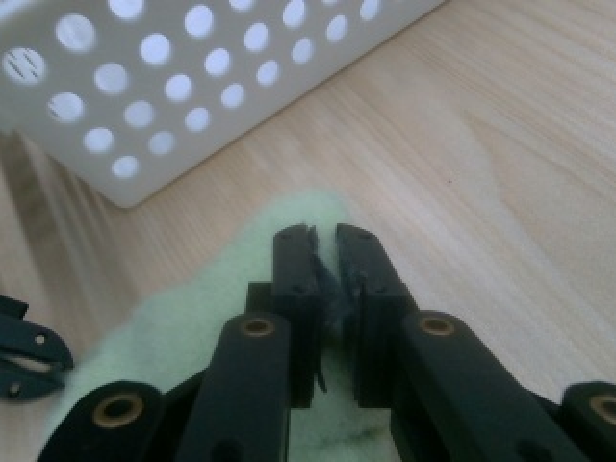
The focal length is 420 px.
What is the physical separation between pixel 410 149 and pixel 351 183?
0.081ft

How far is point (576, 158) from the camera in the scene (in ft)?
0.455

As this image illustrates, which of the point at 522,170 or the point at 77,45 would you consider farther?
the point at 522,170

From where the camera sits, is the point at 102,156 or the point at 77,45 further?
the point at 102,156

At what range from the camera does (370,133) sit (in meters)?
0.157

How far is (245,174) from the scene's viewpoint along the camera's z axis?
0.159m

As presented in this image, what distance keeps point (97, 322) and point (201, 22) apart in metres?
0.105

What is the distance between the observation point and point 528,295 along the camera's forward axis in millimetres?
123

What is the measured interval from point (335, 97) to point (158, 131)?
0.232 ft

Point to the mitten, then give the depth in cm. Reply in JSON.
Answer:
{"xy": [183, 337], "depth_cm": 13.5}

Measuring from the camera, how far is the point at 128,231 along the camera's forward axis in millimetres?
158

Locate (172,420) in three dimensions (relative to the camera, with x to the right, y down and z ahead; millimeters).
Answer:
(-19, 26, 57)

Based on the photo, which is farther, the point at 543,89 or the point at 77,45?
the point at 543,89

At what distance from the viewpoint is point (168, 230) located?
0.155 m

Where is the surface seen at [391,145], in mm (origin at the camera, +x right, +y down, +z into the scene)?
(30, -31, 153)

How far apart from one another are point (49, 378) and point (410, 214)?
0.126 meters

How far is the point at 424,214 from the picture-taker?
14.0cm

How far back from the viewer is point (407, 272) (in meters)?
0.132
